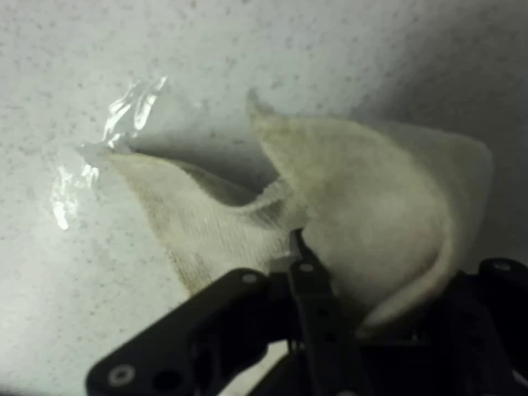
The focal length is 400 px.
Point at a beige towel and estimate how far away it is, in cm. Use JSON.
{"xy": [381, 186], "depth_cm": 13.2}
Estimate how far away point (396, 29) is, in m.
0.14
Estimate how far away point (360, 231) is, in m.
0.13
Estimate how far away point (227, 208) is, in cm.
16.6
